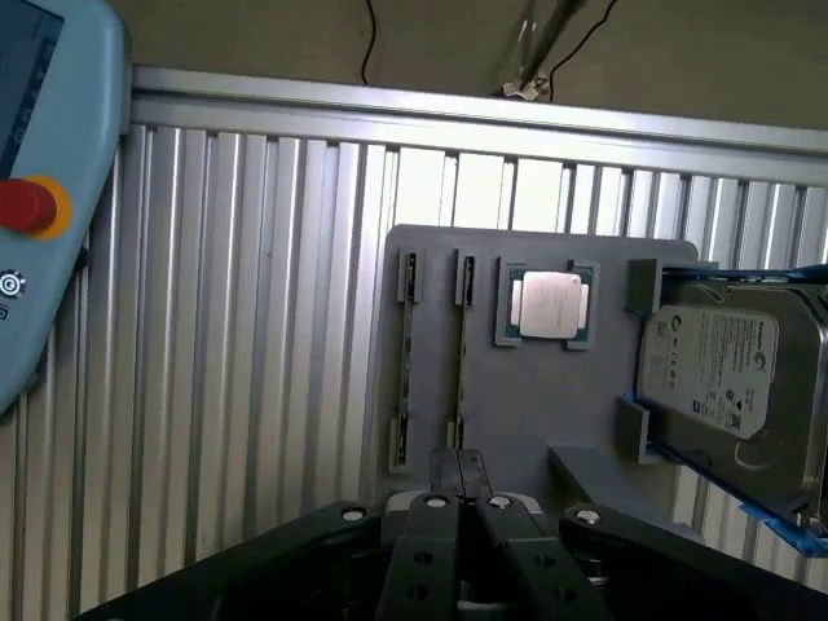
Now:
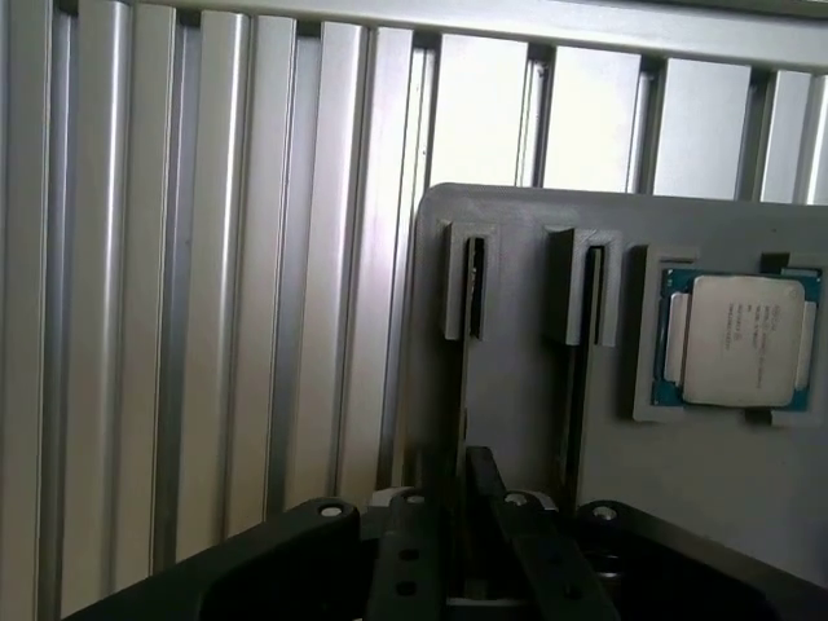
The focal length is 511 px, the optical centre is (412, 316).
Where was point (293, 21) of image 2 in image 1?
[325, 142]
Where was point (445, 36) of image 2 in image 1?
[402, 149]
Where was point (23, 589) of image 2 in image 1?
[184, 433]
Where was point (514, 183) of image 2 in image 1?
[436, 224]
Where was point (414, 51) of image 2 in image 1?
[386, 156]
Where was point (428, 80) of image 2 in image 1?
[393, 171]
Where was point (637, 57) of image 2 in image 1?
[502, 158]
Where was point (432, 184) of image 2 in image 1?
[395, 224]
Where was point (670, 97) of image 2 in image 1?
[520, 179]
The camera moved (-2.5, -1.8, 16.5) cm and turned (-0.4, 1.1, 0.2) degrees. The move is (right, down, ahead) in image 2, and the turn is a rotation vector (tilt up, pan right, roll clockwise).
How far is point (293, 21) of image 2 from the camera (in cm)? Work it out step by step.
In image 1: (325, 142)
Lens distortion: small
With the camera's turn undone = (325, 142) rotated by (0.4, -1.1, -0.2) degrees = (314, 138)
Shift in y = 138 - 21 = 117 px
Pixels from centre = 138 - 316 = -178 px
Depth = (focal length * move down - pixels from centre * move ahead) / shift = (511 * (-1.8) - (-178) * 16.5) / 117 = (-919.8 - (-2937)) / 117 = 2017.2 / 117 = 17.2 cm
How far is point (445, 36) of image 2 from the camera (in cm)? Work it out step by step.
In image 1: (402, 149)
Lens distortion: small
With the camera's turn undone = (402, 149) rotated by (0.4, -1.1, -0.2) degrees = (392, 145)
Shift in y = 145 - 36 = 109 px
Pixels from centre = 145 - 316 = -171 px
Depth = (focal length * move down - pixels from centre * move ahead) / shift = (511 * (-1.8) - (-171) * 16.5) / 109 = (-919.8 - (-2821.5)) / 109 = 1901.7 / 109 = 17.4 cm
